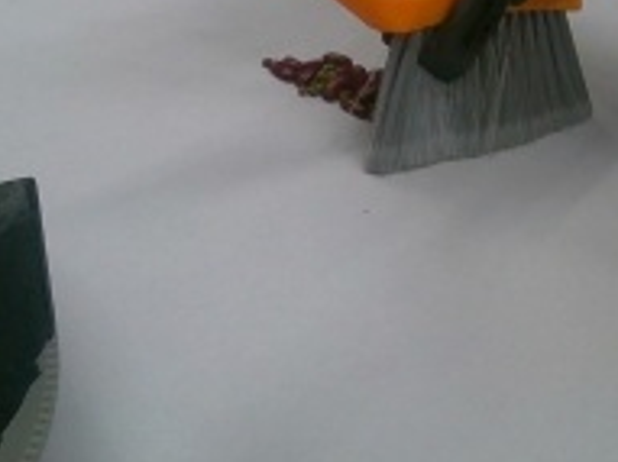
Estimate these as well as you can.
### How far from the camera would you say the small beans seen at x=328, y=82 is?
13.4 in.

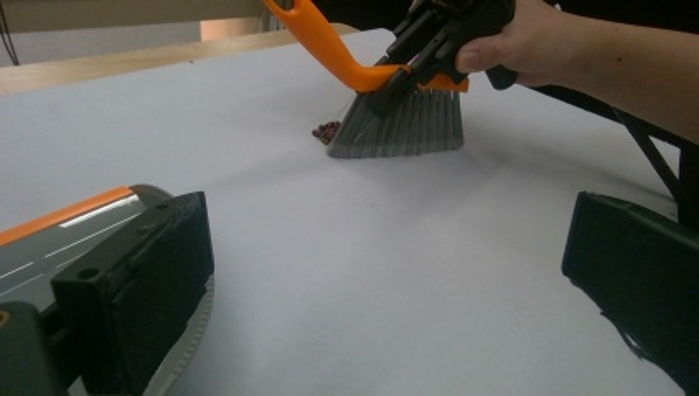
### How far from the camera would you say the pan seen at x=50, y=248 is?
7.4 in.

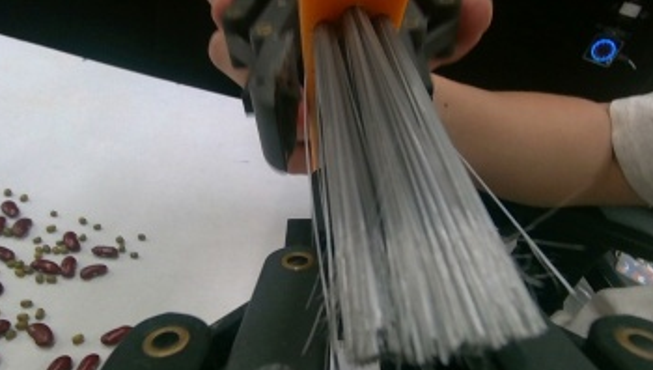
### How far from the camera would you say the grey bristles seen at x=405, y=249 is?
2.3 in.

